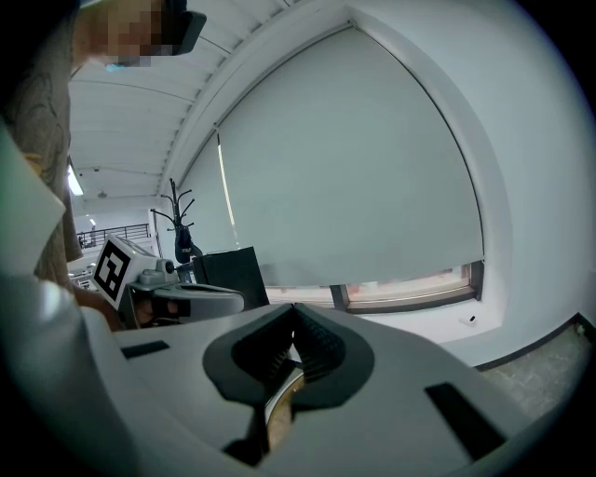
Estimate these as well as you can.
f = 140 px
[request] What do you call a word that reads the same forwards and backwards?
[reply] A word that reads the same in both directions is called a palindrome.
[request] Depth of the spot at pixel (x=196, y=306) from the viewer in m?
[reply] 0.126
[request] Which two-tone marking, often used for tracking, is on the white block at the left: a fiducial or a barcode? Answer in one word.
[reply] Fiducial
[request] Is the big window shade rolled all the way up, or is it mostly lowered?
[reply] The shade is mostly lowered, leaving just a strip of window uncovered at the bottom.
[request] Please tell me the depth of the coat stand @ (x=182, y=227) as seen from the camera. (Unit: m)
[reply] 0.904
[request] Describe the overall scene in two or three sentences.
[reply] A fisheye view looks past a pale gripper with dark jaws into a bright indoor room with white walls. A large grey-green blind covers most of a window, and a dark coat stand is visible in the background. Part of a person is visible at the left, near a second device with a black-and-white marker on it.
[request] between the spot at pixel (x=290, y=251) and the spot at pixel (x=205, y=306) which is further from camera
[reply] spot at pixel (x=290, y=251)
